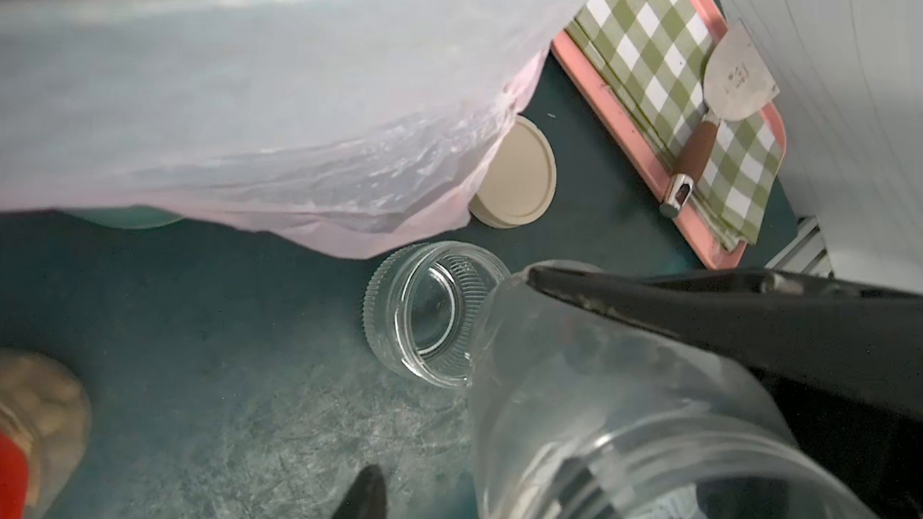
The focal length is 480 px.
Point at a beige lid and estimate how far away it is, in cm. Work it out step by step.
Position in the image: (511, 177)
Opposite edges: (497, 228), (545, 136)
Apparent span = √((545 - 497)² + (228 - 136)²) = 104 px
Real span ≈ 8.0 cm
Distance = focal length · real span / apparent span = 480 · 8.0 / 104 = 36.9 cm
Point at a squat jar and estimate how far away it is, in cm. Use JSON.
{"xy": [433, 319], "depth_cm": 32.3}
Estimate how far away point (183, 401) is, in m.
0.253
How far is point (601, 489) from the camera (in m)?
0.078
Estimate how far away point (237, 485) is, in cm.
26.2
